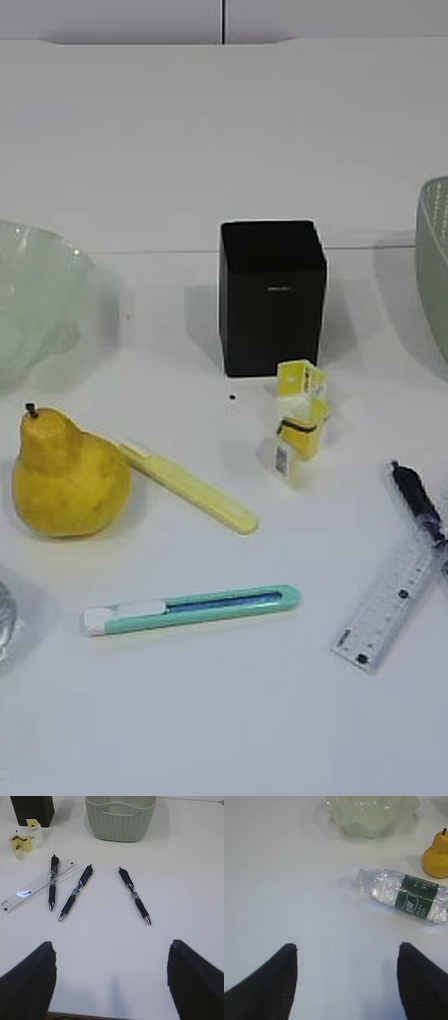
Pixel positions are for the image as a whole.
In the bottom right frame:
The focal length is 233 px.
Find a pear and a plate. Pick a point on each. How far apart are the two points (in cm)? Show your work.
Pear: at (443, 857), depth ≈ 41.9 cm
Plate: at (371, 814), depth ≈ 59.6 cm
Offset in the image plane ≈ 17.8 cm
Depth offset = 59.6 - 41.9 = 17.7 cm
Straight-line distance = √(offset in the image plane² + depth offset²) = √(17.8² + 17.7²) = 25.1 cm
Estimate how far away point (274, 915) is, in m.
0.413
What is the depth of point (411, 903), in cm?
37.1
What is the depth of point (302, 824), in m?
0.580
